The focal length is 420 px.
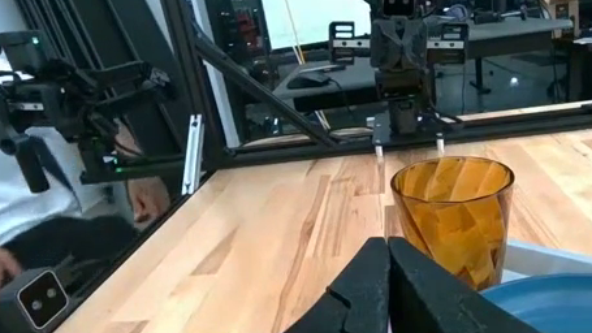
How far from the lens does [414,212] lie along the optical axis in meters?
0.286

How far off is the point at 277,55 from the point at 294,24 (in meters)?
0.292

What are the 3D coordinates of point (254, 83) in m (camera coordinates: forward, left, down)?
(0.767, 0.070, -0.146)

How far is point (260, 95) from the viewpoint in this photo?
2.552 ft

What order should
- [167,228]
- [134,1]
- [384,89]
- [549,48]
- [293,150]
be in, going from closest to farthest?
[167,228]
[384,89]
[293,150]
[549,48]
[134,1]

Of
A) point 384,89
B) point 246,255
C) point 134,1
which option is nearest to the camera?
point 246,255

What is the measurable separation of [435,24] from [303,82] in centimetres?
62.4

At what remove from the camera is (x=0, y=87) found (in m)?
0.719

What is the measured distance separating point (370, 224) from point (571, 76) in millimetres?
2191

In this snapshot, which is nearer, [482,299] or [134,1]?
[482,299]

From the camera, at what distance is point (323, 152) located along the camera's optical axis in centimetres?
78.4

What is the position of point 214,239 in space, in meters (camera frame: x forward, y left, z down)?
(0.549, 0.102, 0.093)

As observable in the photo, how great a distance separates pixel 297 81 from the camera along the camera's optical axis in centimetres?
116.7

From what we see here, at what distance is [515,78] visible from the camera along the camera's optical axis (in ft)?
9.090

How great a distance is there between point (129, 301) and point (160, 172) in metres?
0.439

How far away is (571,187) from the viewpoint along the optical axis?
489 millimetres

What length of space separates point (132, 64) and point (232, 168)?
1.199 ft

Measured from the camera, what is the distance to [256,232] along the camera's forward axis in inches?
21.48

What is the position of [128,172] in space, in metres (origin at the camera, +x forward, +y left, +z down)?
(0.887, 0.330, 0.013)

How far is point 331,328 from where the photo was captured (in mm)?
60

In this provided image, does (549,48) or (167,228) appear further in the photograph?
(549,48)

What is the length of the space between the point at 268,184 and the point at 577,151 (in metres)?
0.483

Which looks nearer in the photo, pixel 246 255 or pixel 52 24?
pixel 246 255
